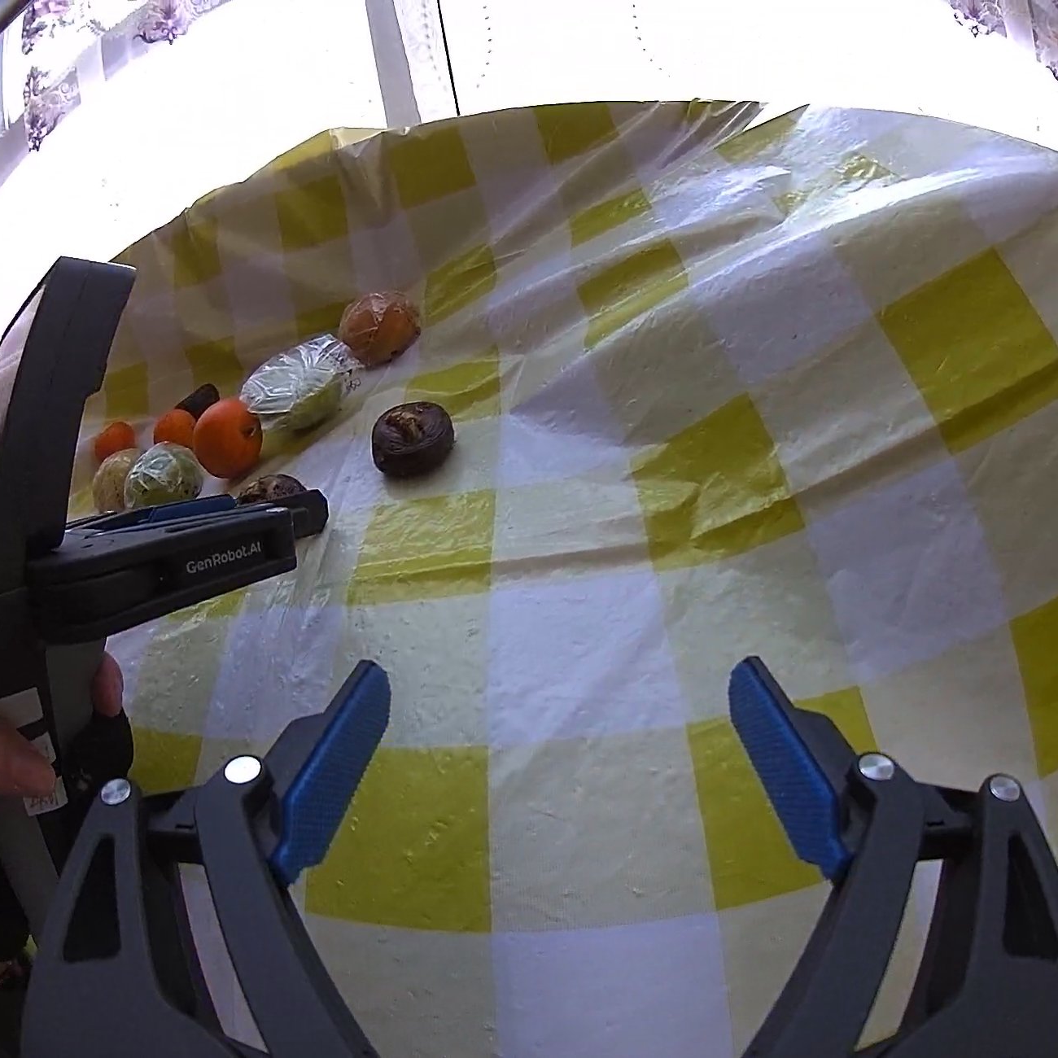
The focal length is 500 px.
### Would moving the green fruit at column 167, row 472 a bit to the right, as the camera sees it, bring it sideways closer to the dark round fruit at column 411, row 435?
Yes.

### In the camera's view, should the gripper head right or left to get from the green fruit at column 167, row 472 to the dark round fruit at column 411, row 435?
Right.

